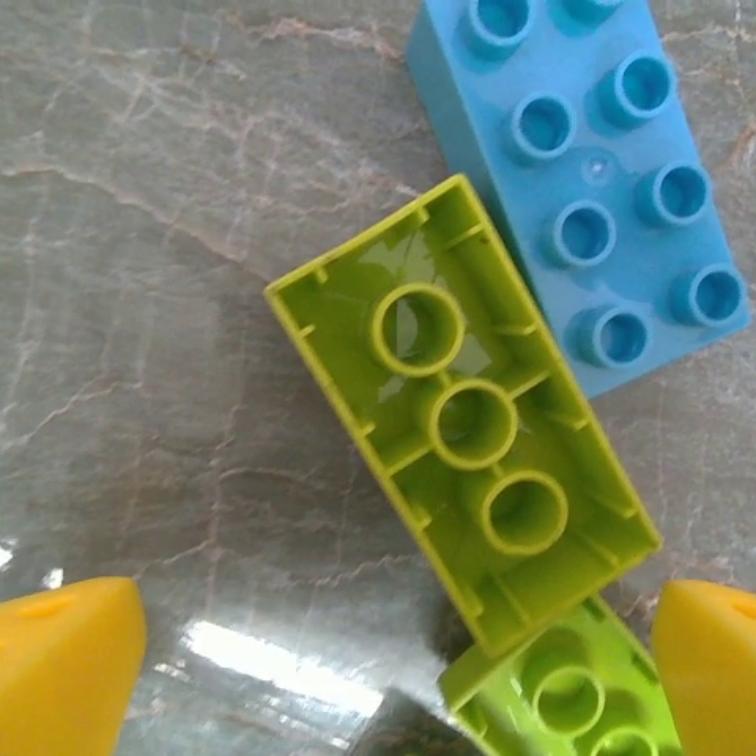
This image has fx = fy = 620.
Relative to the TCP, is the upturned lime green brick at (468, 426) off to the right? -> yes
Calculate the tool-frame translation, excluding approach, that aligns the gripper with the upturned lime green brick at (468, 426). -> right 1.1 centimetres and up 2.1 centimetres
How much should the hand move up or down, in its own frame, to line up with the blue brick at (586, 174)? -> up 6.0 centimetres
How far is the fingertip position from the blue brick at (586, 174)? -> around 7.1 centimetres
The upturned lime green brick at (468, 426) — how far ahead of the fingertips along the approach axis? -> around 1.8 centimetres
